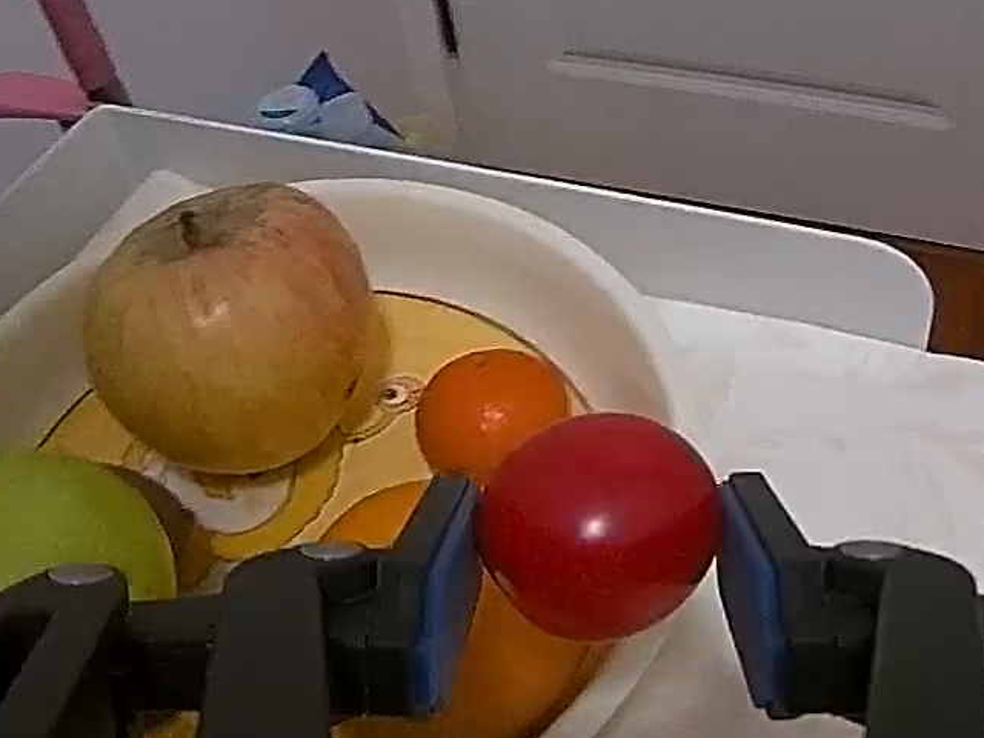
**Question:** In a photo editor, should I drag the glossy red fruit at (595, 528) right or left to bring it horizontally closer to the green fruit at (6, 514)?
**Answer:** left

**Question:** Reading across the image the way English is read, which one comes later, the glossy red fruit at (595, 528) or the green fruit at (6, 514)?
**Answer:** the glossy red fruit

